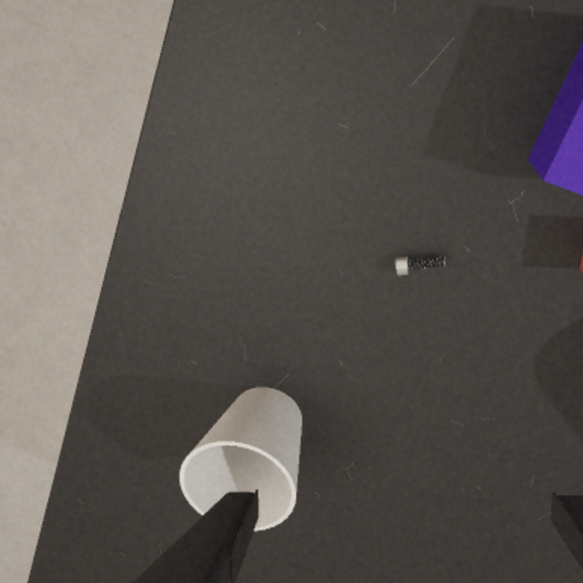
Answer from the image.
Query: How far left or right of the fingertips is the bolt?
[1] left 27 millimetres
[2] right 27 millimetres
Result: 2
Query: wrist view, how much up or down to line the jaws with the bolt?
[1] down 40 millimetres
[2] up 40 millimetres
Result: 2
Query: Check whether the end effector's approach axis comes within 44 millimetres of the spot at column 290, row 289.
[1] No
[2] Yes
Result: 1
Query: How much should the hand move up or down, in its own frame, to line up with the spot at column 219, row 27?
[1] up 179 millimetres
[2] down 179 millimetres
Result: 1
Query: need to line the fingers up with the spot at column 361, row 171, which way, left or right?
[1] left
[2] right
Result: 1
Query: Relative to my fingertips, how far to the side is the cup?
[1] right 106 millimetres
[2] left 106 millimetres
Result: 2
